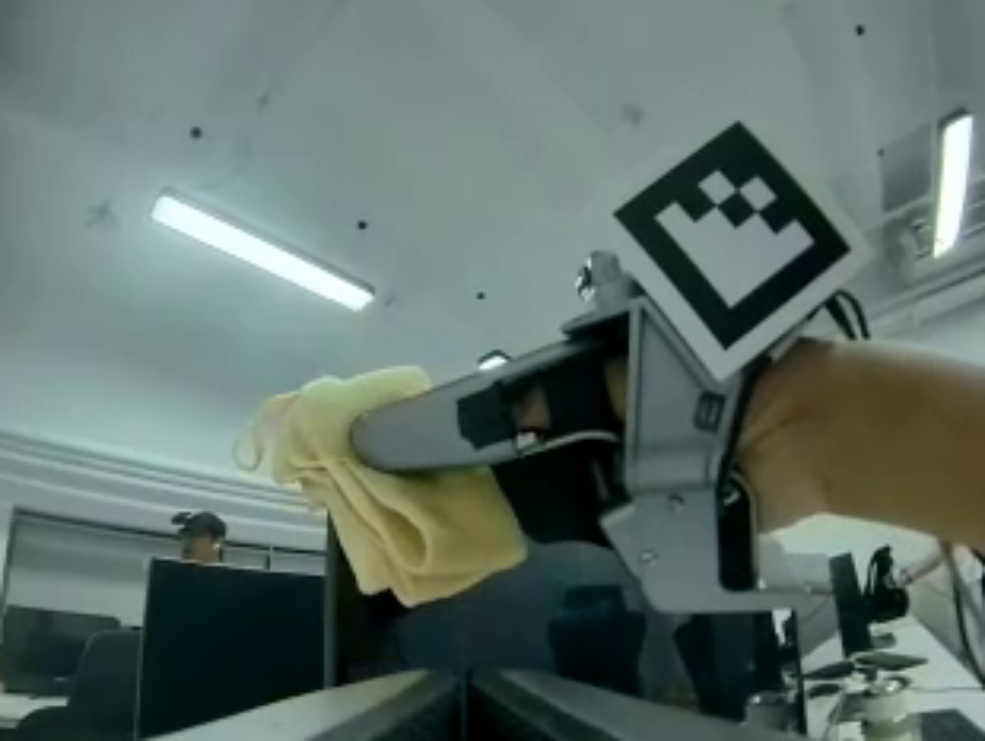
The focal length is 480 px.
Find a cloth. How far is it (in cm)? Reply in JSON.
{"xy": [424, 535], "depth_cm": 19.3}
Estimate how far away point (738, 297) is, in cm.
11.5
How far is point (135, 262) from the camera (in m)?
2.740
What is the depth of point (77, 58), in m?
1.609
